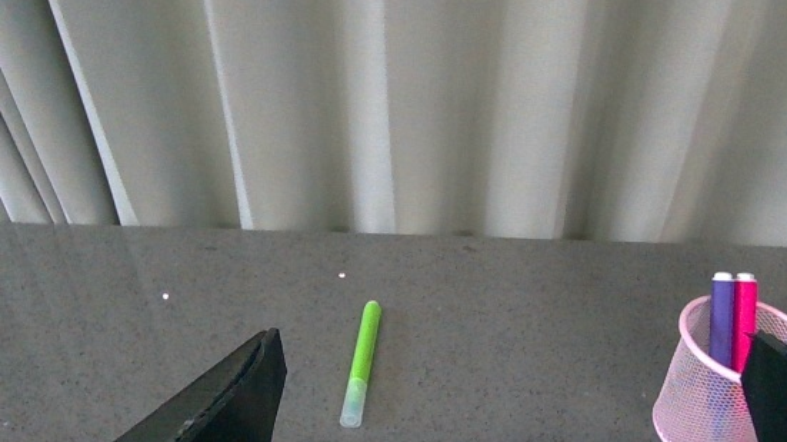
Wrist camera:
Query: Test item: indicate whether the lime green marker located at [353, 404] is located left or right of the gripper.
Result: Left
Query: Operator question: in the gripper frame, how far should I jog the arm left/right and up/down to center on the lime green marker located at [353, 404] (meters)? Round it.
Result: 0.09 m left / 0.26 m down
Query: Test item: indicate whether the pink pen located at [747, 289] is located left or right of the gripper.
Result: Right
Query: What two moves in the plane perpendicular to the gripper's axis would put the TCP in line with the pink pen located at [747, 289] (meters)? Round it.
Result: 0.18 m right / 0.15 m down
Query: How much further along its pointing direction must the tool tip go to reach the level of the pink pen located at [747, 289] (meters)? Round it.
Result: 0.22 m
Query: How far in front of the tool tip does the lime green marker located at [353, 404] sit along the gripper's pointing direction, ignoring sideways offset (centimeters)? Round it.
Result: 23 cm
